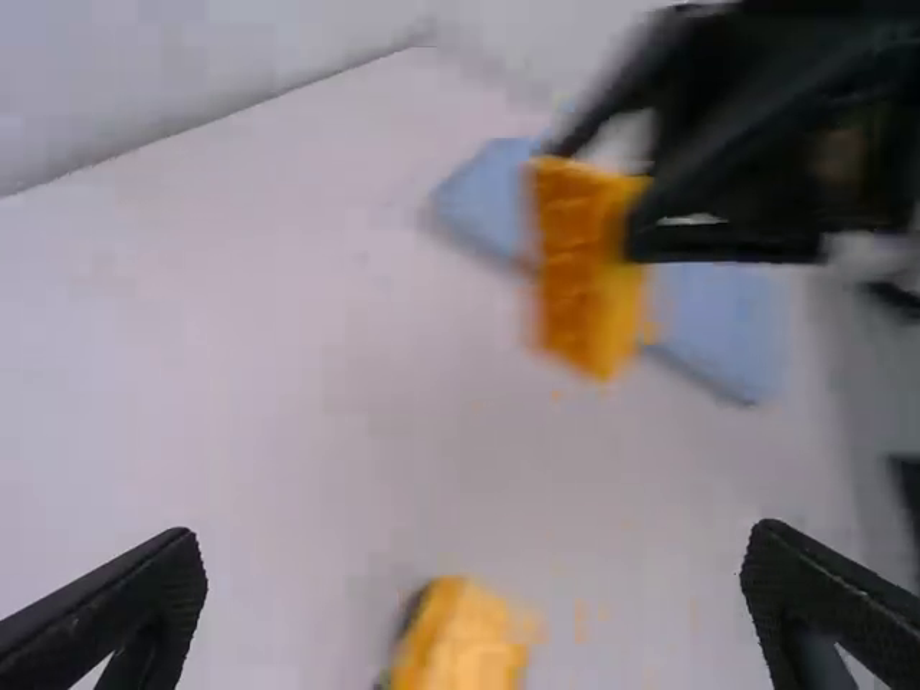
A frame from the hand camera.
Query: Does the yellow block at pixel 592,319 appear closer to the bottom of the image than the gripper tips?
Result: Nope.
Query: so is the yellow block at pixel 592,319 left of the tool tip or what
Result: Nope
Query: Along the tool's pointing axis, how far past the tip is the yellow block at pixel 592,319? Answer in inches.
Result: Close to 2.8 in.
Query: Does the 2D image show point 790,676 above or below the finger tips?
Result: In the 2D image, point 790,676 is below the finger tips.
